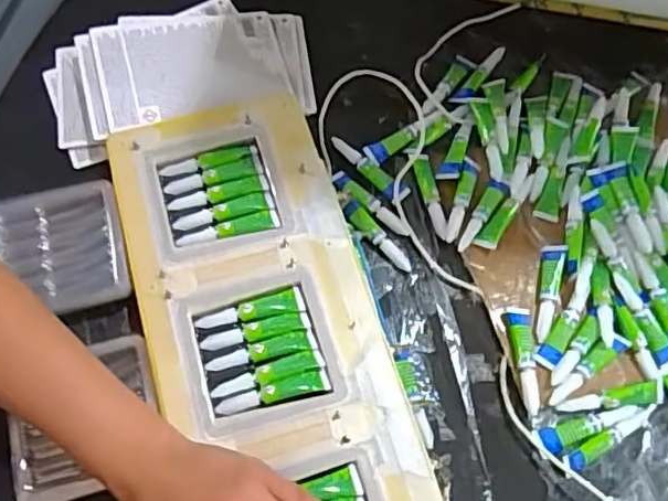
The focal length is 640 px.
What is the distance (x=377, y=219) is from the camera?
54.1cm

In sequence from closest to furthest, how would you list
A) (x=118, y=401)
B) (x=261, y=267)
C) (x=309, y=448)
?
(x=118, y=401) < (x=309, y=448) < (x=261, y=267)

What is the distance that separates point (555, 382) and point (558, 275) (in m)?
0.085

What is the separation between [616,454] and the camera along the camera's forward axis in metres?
0.487

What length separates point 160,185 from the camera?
0.511m

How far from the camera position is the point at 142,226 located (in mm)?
497

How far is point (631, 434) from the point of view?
49.0 centimetres

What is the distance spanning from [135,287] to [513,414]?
0.303 metres

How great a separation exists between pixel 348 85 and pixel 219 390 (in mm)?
305

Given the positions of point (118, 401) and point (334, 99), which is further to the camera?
point (334, 99)

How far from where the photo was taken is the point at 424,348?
51.1 centimetres

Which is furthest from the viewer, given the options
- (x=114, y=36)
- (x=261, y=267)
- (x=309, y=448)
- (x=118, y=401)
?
(x=114, y=36)

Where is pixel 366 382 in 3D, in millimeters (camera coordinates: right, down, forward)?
(22, 94, 455)

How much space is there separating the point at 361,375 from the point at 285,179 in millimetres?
170

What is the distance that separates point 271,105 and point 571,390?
332 mm

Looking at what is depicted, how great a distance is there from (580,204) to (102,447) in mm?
411

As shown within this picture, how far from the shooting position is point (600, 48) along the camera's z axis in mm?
635

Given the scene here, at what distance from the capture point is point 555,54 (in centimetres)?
62.3

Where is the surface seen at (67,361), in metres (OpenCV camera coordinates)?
(-0.164, 0.068, 0.381)

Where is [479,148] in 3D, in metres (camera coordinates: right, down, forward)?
(0.130, -0.092, 0.581)

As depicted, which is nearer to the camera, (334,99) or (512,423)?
(512,423)

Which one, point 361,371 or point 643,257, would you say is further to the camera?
point 643,257

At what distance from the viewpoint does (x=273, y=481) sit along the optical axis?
386 mm
